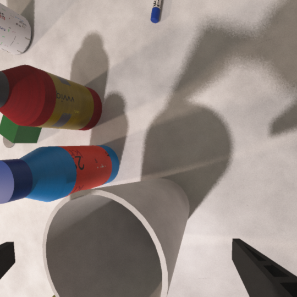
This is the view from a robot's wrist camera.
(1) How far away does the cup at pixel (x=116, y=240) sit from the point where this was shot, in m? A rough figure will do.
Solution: It's 0.18 m away.
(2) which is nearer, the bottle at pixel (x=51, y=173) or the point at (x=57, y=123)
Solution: The closer one is the bottle at pixel (x=51, y=173).
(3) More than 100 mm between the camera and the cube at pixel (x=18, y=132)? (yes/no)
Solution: Yes
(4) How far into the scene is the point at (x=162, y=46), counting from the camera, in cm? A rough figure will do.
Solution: It's 21 cm away.
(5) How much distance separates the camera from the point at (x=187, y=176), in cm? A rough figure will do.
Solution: Maybe 20 cm.
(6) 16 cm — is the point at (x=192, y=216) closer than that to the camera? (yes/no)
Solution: No
